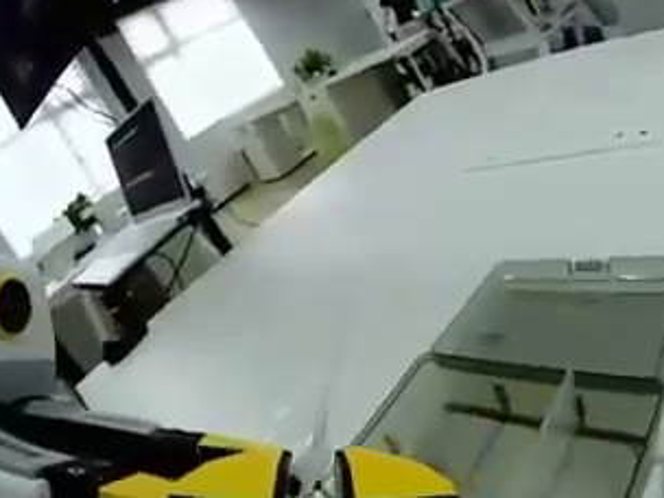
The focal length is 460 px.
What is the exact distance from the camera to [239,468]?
90 millimetres

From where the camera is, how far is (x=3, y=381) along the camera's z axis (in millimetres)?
148

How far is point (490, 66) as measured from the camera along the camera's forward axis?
229.5 cm

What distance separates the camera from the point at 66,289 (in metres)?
1.988

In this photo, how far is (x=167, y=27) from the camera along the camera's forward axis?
4.782 meters

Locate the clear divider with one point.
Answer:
[315,451]

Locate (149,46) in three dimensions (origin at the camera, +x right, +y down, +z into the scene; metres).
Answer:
(-2.088, -2.365, 4.702)

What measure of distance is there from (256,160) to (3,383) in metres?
5.147

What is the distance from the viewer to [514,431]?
25.9 centimetres

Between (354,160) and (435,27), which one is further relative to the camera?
(435,27)

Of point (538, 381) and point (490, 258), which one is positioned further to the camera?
point (490, 258)

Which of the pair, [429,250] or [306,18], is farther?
[306,18]

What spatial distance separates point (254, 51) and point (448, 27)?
8.308 feet

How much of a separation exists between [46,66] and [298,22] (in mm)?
5381

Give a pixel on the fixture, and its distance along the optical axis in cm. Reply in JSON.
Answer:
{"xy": [544, 389], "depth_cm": 24.2}

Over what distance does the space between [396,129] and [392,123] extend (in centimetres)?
10.7

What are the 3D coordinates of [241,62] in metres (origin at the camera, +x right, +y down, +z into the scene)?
(-1.082, -2.292, 5.249)

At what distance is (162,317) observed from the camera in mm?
786

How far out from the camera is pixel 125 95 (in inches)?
38.40
